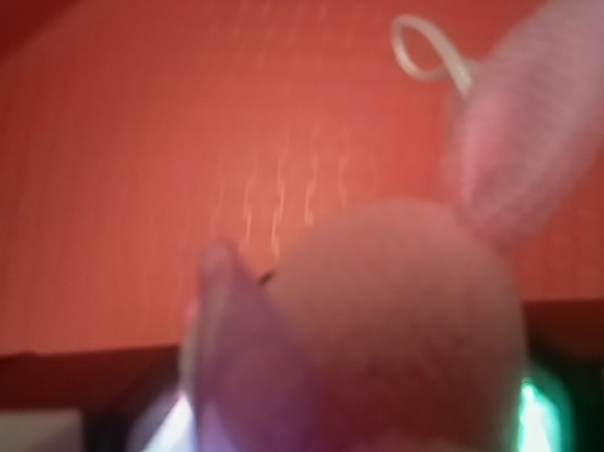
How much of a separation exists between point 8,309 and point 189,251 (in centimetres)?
5.1

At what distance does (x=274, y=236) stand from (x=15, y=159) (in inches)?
2.99

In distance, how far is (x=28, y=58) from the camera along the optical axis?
0.466 ft

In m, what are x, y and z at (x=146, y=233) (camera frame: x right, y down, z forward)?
(-0.042, 0.002, 0.134)

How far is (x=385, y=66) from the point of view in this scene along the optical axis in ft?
0.45

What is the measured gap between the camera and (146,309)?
5.16 inches

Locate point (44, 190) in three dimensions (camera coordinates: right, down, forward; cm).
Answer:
(-7.1, -1.0, 13.6)

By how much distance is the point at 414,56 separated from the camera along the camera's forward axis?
0.14m

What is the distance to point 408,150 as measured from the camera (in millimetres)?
134

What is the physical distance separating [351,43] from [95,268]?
9.5 centimetres

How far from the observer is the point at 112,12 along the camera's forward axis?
14.3 centimetres

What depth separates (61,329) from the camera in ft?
0.43

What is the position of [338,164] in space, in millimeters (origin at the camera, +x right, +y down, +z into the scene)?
(10, -17, 134)

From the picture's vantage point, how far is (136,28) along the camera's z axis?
142 mm

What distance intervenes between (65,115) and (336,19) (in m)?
0.08

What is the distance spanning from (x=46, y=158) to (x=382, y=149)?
93 mm

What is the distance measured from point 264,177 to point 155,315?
0.05 meters

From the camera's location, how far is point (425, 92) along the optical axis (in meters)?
0.14
